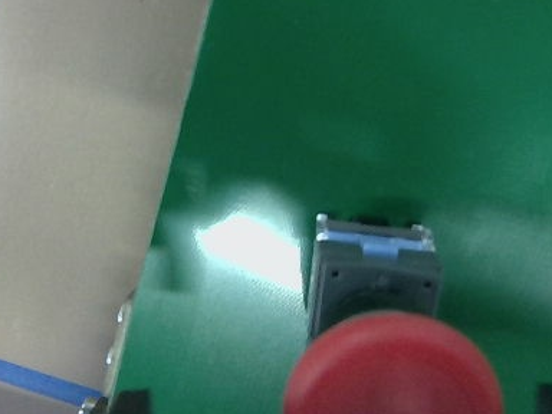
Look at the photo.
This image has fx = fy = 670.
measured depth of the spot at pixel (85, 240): 0.278 metres
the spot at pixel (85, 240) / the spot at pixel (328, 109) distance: 0.141 metres
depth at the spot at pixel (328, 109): 0.180 metres
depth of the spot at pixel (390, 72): 0.175 metres
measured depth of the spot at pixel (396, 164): 0.182 metres
